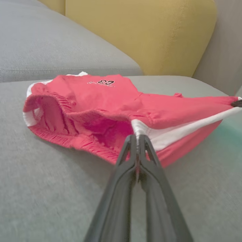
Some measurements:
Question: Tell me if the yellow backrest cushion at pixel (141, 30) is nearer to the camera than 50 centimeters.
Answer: Nope

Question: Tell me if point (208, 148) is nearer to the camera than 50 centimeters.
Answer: Yep

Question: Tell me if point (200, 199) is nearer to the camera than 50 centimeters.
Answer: Yep

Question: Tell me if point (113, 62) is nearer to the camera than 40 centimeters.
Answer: Nope

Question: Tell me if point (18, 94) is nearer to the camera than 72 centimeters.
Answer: Yep

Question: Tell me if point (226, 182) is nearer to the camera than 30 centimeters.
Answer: Yep

